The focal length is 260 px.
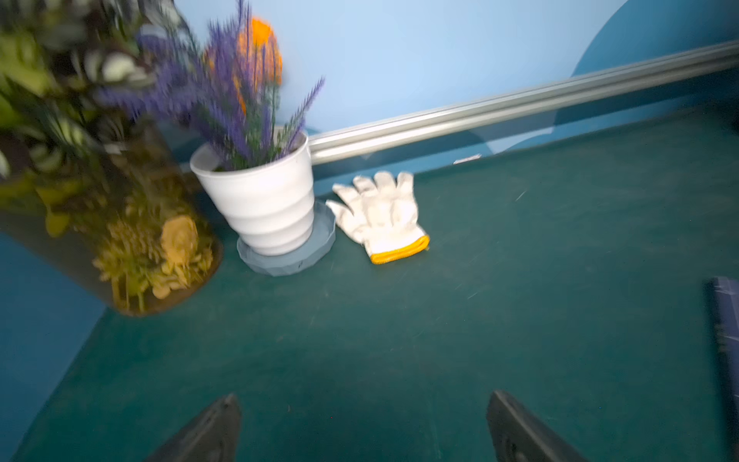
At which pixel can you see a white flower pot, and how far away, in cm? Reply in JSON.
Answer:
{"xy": [264, 200], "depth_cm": 25.3}

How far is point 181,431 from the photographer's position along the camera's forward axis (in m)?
0.072

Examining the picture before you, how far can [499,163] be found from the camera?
0.395 meters

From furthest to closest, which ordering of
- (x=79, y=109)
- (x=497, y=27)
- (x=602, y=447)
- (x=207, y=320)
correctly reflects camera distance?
(x=497, y=27)
(x=207, y=320)
(x=79, y=109)
(x=602, y=447)

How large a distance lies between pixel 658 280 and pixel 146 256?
1.601 feet

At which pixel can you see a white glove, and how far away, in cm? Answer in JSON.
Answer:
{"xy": [380, 216], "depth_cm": 32.5}

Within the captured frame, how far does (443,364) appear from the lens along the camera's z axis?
0.209 m

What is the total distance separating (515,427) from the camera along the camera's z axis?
0.073m

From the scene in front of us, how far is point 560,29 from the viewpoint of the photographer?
402 millimetres

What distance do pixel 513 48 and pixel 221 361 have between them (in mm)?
554

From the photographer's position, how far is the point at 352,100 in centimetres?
39.2

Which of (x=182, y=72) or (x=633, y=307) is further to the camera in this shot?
(x=633, y=307)

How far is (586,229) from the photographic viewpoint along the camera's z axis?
28.4 cm

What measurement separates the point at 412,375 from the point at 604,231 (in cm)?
25.8

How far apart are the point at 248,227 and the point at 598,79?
1.699ft

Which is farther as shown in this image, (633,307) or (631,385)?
(633,307)

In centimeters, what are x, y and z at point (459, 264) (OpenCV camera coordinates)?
(9.9, 2.9, 27.5)

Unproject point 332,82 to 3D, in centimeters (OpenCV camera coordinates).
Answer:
(-4.8, -20.6, 37.1)

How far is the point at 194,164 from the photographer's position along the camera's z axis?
0.816ft
